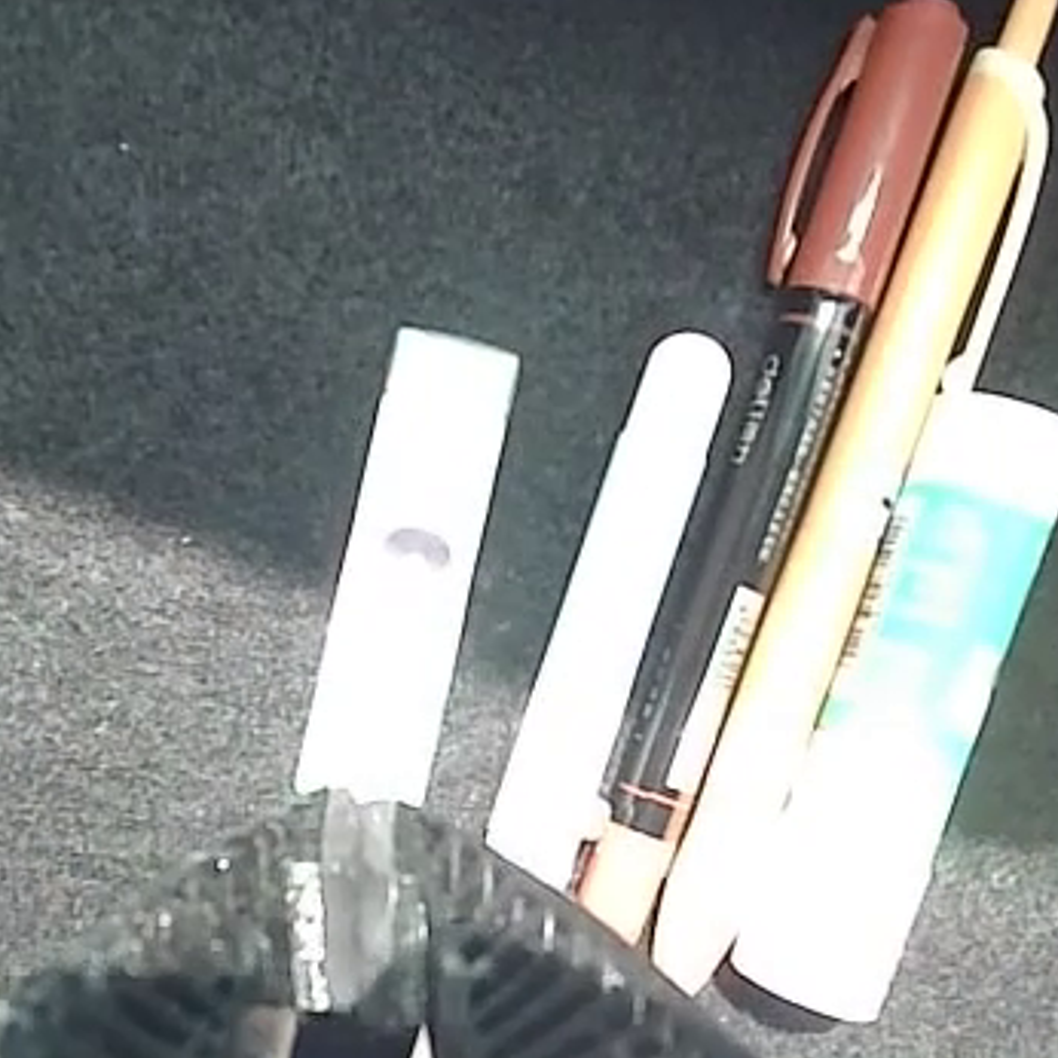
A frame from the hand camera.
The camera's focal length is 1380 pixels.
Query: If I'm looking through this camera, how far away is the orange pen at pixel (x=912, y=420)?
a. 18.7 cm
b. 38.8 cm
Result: a. 18.7 cm
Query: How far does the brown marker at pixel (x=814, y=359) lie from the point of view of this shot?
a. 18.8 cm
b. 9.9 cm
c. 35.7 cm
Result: a. 18.8 cm
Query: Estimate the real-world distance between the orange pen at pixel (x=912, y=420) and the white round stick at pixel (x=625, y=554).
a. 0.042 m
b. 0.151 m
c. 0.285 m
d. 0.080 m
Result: a. 0.042 m
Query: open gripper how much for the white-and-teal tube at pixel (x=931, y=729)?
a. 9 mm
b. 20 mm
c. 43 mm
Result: b. 20 mm
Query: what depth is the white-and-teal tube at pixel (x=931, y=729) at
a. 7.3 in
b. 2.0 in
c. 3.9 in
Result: a. 7.3 in
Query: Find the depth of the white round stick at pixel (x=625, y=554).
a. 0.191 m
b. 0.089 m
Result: a. 0.191 m
